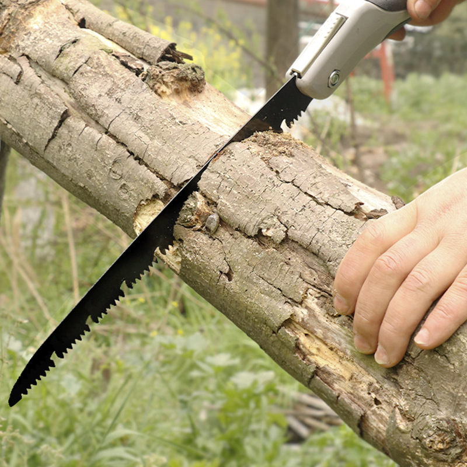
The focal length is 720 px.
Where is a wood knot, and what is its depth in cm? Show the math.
Position in the image: (175, 79)
Edges: (144, 78), (205, 80)
Size in the image = sqrt((205 - 144)**2 + (80 - 78)**2) = 61 px
True size ~ 3.9 cm
Distance = focal length * true size / size in the image = 720 * 3.9 / 61 = 46.0 cm
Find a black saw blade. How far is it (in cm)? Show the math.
Position in the image: (146, 248)
Edges: (8, 402), (295, 75)
Size in the image = sqrt((295 - 8)**2 + (402 - 75)**2) = 435 px
True size ~ 26.5 cm
Distance = focal length * true size / size in the image = 720 * 26.5 / 435 = 43.9 cm
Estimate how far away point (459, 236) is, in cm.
35.0
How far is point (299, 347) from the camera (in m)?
0.386
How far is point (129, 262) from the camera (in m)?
0.435
